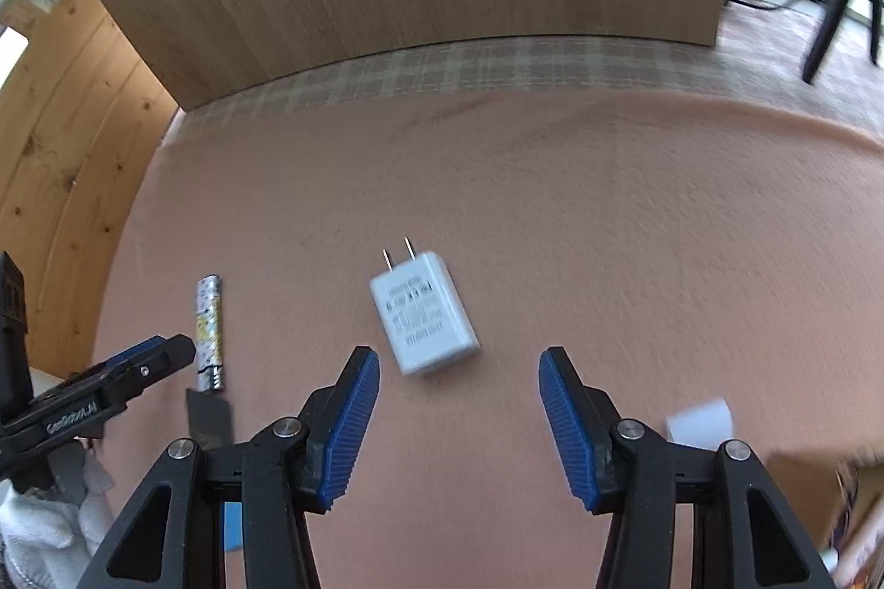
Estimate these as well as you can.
If I put my fingers on the left side of the small white cylinder seen at (700, 421), from the camera's view, are they between the small white cylinder seen at (700, 421) and the lighter?
(A) yes
(B) no
Answer: A
Which half, bottom or top, does the small white cylinder seen at (700, 421) occupy after the frame is given a three-quarter turn anticlockwise?
(A) top
(B) bottom
Answer: B
Always grabbing the rightmost remaining item in view, which of the white plug adapter or the lighter gets picked second?
(A) the lighter
(B) the white plug adapter
Answer: A
If a horizontal line swept up the image from its bottom edge, which would it touch first, the small white cylinder seen at (700, 421) or the white plug adapter?
(A) the white plug adapter
(B) the small white cylinder
Answer: B
Going from the bottom of the image toward the top, which do you get to later: the small white cylinder seen at (700, 421) or the lighter?
(A) the small white cylinder
(B) the lighter
Answer: B
